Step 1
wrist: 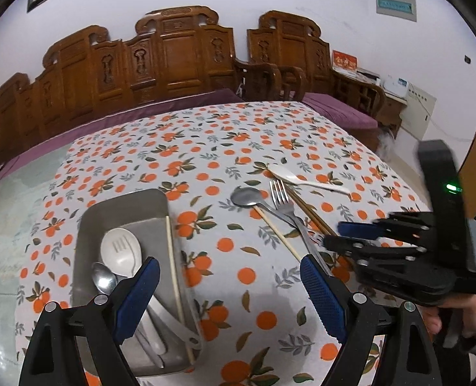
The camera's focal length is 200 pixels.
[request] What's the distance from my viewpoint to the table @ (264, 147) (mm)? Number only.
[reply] 425
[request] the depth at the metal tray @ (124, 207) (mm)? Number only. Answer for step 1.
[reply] 235
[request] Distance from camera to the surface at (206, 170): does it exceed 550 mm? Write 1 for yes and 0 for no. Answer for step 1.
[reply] 0
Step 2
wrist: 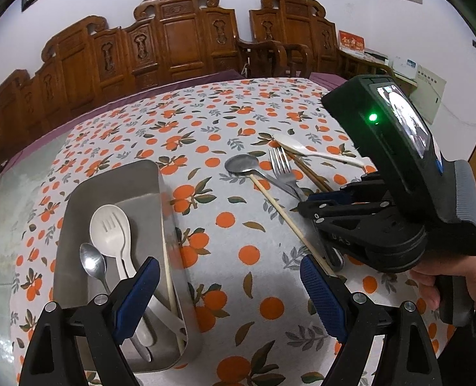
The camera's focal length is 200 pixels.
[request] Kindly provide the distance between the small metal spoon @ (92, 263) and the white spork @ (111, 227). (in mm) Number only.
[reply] 46
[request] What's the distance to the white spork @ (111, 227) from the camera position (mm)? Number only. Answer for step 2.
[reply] 184
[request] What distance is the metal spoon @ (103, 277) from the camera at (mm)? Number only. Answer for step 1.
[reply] 176
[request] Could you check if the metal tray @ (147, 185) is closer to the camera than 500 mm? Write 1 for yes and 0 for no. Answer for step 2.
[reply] 1
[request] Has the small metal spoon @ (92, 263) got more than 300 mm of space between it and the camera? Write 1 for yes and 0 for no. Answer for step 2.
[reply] 0
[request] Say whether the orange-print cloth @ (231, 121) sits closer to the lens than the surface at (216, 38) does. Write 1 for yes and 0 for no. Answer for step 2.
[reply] 1
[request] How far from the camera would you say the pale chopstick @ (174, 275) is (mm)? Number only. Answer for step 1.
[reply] 205
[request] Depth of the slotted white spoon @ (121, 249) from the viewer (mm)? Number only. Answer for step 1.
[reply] 203
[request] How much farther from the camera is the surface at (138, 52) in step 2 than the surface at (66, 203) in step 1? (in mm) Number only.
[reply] 580
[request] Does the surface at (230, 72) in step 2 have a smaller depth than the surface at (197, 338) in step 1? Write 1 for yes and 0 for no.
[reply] 0
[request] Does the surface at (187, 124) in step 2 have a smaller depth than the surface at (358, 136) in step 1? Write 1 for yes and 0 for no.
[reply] 1
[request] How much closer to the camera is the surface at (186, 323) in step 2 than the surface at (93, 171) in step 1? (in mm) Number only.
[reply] 253
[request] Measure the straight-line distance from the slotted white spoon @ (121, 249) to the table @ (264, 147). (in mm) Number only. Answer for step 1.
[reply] 341
